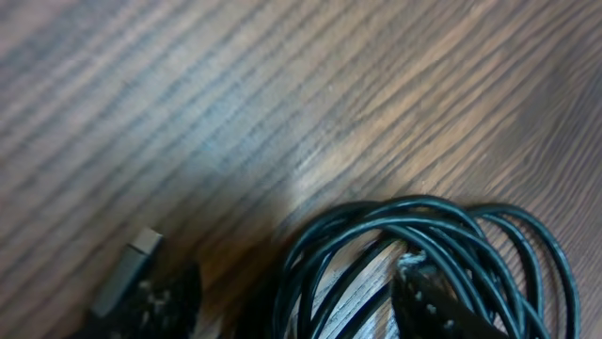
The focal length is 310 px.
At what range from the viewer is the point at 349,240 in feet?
0.371

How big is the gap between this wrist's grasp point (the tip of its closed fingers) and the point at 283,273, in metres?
0.017

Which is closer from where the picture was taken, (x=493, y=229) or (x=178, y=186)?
(x=178, y=186)

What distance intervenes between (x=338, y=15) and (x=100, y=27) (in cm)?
9.0

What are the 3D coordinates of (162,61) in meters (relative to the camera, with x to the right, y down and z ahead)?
(-0.050, -0.039, 0.109)

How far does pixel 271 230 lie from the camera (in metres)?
0.115

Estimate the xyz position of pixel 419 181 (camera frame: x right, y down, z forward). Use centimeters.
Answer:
(5.2, 0.5, 13.4)

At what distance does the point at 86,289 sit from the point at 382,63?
0.458 feet

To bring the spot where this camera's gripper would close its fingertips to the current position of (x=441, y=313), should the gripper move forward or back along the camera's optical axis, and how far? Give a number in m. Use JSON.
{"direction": "back", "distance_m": 0.030}

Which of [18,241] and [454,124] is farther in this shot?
[454,124]

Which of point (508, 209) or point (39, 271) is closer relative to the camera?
point (39, 271)

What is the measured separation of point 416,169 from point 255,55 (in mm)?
83

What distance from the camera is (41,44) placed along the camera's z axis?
0.100 metres

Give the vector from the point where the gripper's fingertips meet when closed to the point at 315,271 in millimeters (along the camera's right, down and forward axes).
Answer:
(6, 4, 17)

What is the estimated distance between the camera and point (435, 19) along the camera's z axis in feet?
0.468

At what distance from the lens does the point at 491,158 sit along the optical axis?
145 mm

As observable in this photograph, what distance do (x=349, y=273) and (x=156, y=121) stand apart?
0.092m

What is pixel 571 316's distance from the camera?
14.8 cm

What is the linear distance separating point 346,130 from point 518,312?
10.6 centimetres

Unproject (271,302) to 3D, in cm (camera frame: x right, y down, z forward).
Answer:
(-1.1, 4.8, 10.9)

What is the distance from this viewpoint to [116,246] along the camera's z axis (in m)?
0.101

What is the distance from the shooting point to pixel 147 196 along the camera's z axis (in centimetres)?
10.5

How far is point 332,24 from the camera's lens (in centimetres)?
12.8

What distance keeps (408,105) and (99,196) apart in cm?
12.5

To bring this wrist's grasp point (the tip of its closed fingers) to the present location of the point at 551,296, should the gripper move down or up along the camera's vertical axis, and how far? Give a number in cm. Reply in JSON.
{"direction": "down", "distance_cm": 2.8}
